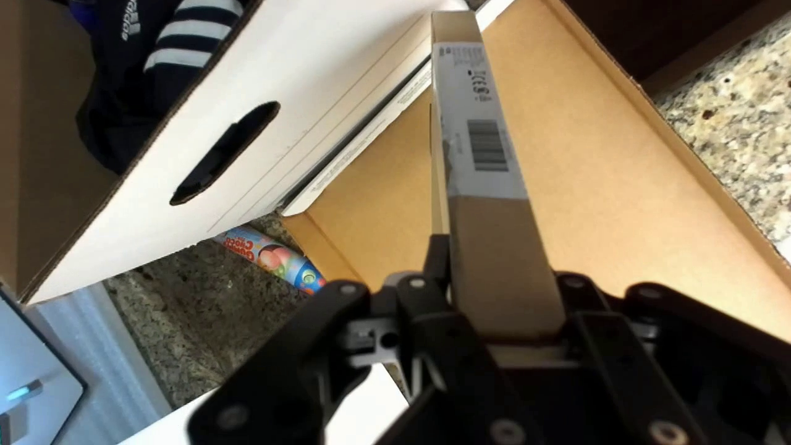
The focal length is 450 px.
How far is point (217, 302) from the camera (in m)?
0.543
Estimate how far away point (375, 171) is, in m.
0.462
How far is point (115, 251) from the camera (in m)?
0.303
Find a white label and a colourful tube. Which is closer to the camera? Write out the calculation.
White label: at (484, 173), depth ~ 16.2 cm
Colourful tube: at (243, 240), depth ~ 50.9 cm
Comparison: 16.2 < 50.9
Closer: white label
